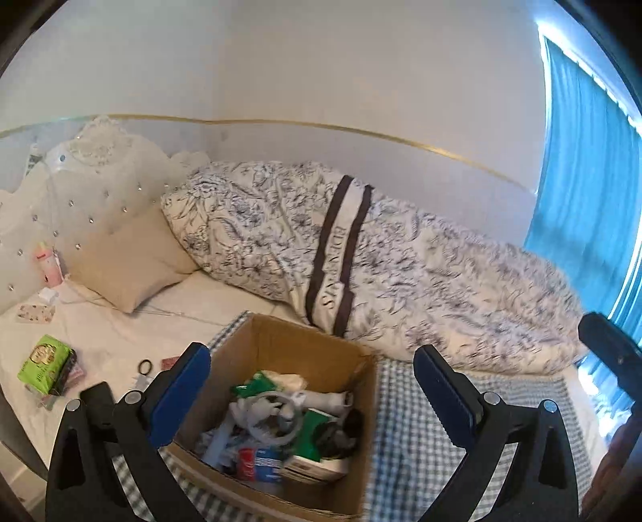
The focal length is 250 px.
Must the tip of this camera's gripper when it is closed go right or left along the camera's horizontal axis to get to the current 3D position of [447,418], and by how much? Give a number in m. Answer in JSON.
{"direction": "right", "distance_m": 0.053}

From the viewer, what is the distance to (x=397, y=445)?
0.34 metres

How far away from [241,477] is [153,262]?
62.1 cm

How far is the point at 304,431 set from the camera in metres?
0.28

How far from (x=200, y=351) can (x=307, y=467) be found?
25.7cm

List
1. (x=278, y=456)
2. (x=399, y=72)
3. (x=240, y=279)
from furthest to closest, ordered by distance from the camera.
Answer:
(x=399, y=72)
(x=240, y=279)
(x=278, y=456)

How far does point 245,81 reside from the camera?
1123mm

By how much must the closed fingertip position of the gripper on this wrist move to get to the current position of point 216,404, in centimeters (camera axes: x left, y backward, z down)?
(14.2, -18.5, 15.9)

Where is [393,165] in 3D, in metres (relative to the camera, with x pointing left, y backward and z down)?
(-0.409, -1.104, -0.551)

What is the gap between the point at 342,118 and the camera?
1086mm

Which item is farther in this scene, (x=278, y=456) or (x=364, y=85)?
(x=364, y=85)

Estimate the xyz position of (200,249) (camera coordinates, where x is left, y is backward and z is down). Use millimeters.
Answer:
(336, -695, -80)

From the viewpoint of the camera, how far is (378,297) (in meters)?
0.64

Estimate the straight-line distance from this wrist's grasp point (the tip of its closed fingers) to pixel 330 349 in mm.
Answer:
272

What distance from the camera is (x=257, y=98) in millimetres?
1151

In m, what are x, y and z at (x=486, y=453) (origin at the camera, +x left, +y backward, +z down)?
(-0.049, -0.042, 0.050)

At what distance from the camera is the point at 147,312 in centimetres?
54.0

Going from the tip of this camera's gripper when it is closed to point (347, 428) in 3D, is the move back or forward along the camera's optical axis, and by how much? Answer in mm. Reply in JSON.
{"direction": "forward", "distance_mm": 137}

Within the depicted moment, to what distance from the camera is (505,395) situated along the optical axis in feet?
1.36

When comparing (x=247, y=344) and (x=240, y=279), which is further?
(x=240, y=279)

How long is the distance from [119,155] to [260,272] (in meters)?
0.86

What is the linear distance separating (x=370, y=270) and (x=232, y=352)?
1.662ft

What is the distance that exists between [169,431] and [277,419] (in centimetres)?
30.6

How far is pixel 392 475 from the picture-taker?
0.29 meters

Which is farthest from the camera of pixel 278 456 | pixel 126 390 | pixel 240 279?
pixel 240 279

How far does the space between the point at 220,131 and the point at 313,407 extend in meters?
1.55

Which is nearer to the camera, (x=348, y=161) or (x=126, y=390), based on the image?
(x=126, y=390)
